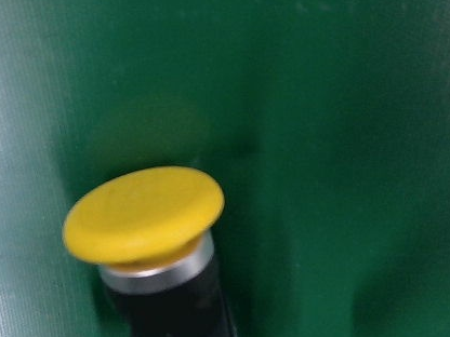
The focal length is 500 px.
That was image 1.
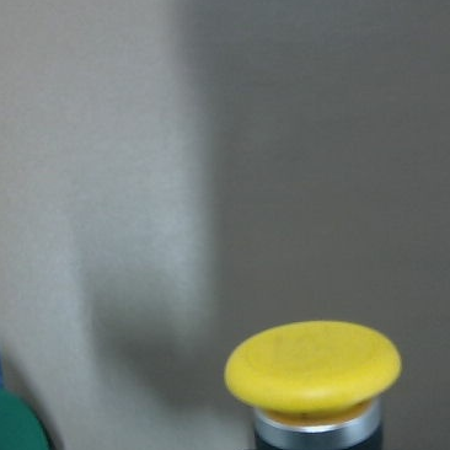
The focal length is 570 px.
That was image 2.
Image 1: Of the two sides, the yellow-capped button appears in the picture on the left.
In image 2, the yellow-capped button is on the right.
